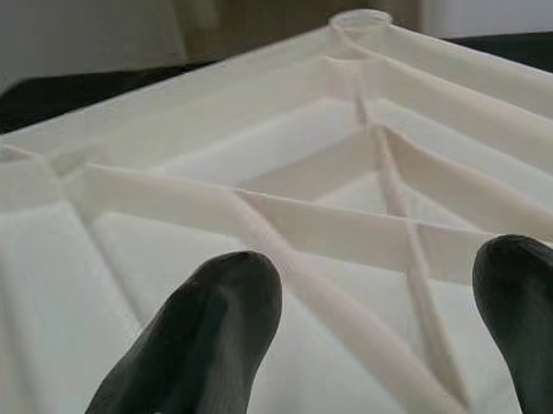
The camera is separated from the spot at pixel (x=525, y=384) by 8 cm.
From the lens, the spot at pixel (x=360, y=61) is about 33 cm away.
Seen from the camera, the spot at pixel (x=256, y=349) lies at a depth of 9 cm.
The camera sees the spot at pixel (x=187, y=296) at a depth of 8 cm.
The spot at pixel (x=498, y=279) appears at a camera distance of 9 cm.
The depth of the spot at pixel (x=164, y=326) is 7 cm.
